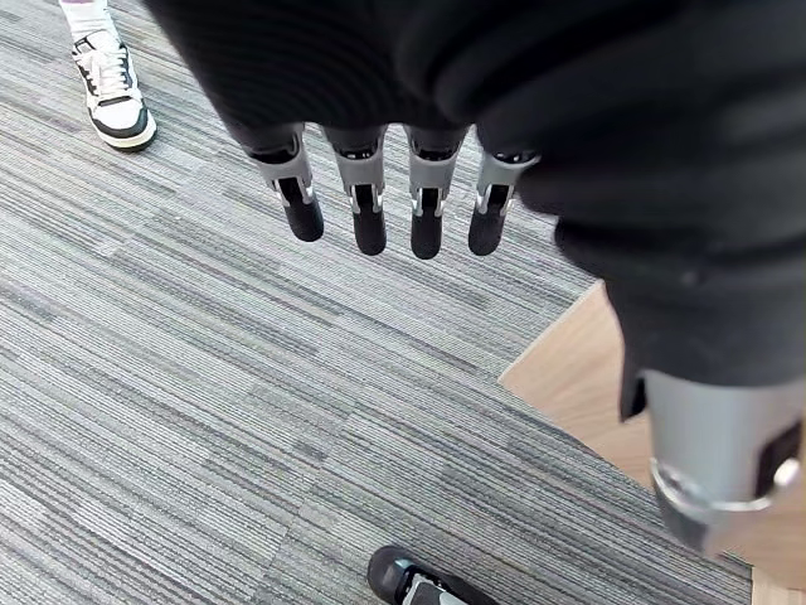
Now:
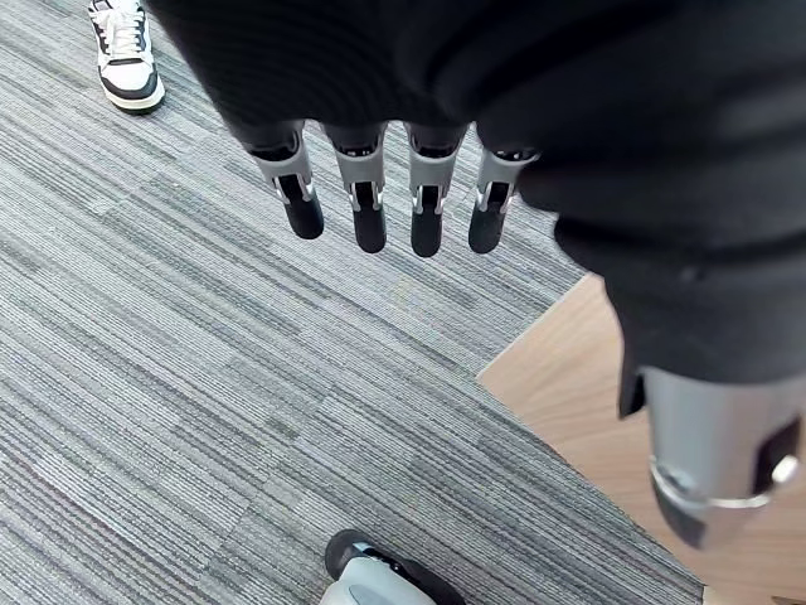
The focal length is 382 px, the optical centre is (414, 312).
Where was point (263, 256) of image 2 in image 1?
[272, 279]
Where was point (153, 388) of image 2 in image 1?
[180, 425]
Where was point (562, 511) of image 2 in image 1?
[600, 505]
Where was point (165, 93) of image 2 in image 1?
[157, 127]
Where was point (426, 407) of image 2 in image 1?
[450, 414]
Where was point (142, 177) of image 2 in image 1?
[145, 214]
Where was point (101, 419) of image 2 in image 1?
[133, 461]
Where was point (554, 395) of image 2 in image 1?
[582, 393]
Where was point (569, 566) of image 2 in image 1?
[614, 561]
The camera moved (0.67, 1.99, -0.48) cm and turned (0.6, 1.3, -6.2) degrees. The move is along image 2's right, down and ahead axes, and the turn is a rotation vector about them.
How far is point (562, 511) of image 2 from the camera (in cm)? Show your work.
Same point in image 1: (600, 505)
Lens distortion: small
With the camera's turn undone = (600, 505) rotated by (-0.6, -1.3, 6.2) degrees = (568, 527)
Shift in y = 527 − 511 = 16 px
Pixels from centre = 527 − 312 = 215 px
Depth = (focal length × move down − pixels from centre × move ahead) / shift = (382 × 1.99 − 215 × (-0.48)) / 16 = (760.18 − (-103.2)) / 16 = 863.38 / 16 = 54.0 cm
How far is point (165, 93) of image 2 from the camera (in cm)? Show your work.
Same point in image 1: (157, 127)
Lens distortion: small
With the camera's turn undone = (157, 127) rotated by (-0.6, -1.3, 6.2) degrees = (167, 102)
Shift in y = 102 − 93 = 9 px, too small to triangulate
Depth ≈ 75.5 cm
